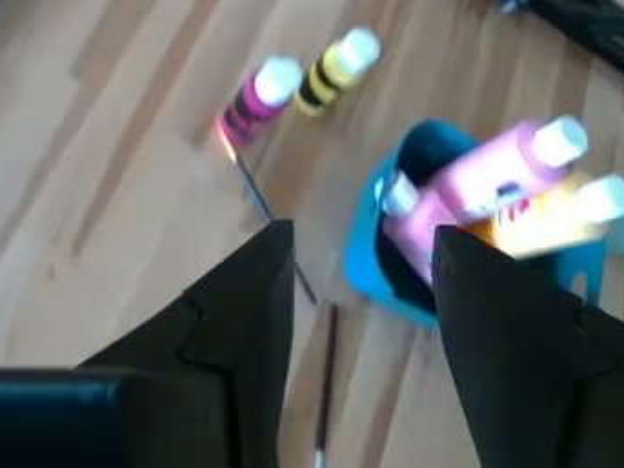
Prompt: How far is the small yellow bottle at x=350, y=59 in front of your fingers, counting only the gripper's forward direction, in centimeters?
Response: 33.6 centimeters

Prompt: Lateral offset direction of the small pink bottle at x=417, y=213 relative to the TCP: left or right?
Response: Right

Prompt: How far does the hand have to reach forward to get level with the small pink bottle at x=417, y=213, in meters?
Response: 0.296 meters

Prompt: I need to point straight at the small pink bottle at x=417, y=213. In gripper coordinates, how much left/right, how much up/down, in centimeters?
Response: Right: 6.4 centimeters, down: 13.1 centimeters

